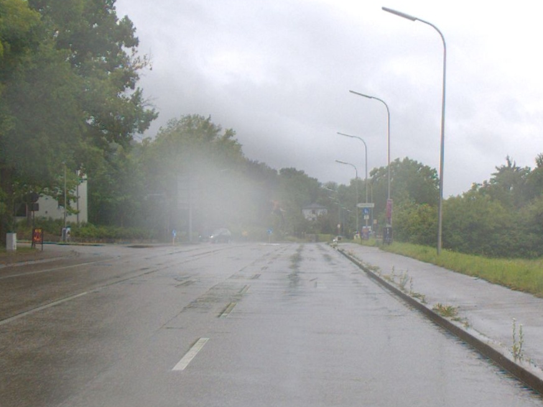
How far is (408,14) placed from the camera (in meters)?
36.5

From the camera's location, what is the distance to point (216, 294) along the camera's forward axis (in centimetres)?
2096

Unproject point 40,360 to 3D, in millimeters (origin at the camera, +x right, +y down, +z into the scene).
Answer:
(-2466, 1605, 10890)

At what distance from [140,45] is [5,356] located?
45552mm

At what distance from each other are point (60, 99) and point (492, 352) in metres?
31.8

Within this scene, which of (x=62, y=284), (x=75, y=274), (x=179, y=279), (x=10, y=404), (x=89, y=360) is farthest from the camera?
(x=75, y=274)

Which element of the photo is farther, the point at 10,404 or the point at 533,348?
the point at 533,348

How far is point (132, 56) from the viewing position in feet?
185

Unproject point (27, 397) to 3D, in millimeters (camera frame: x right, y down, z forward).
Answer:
(-2076, 1582, 8677)

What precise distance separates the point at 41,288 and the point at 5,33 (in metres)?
7.16

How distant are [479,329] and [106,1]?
4504 cm

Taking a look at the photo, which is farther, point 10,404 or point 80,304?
point 80,304

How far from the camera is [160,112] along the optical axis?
6010 cm

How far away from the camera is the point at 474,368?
10.6 metres

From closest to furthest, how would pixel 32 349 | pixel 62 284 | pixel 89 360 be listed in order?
pixel 89 360 < pixel 32 349 < pixel 62 284

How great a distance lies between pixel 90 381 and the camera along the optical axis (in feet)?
31.4

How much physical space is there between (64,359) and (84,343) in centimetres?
167

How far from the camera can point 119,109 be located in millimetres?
48975

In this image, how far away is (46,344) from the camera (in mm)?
12678

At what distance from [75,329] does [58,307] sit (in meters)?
3.22

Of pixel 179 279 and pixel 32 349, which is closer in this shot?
pixel 32 349

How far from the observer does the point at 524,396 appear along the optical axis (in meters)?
8.96

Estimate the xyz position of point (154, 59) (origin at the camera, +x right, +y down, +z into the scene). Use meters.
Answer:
(-6.58, -7.77, 57.19)
